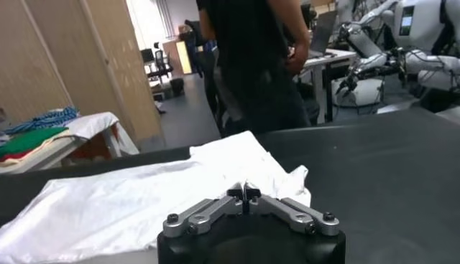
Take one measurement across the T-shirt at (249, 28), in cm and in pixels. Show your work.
Real span: about 26.2 cm
Edges: (216, 40), (276, 19)
Span in the image = sqrt((276 - 216)^2 + (40 - 19)^2) = 64 px
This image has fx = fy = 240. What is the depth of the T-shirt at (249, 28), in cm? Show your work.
Distance from the camera = focal length * real span / span in the image = 240 * 26.2 / 64 = 98.2 cm
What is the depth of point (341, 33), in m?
2.289
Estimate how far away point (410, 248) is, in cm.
26.1
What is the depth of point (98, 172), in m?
0.597
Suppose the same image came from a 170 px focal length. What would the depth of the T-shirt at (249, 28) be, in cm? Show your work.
Distance from the camera = focal length * real span / span in the image = 170 * 26.2 / 64 = 69.6 cm
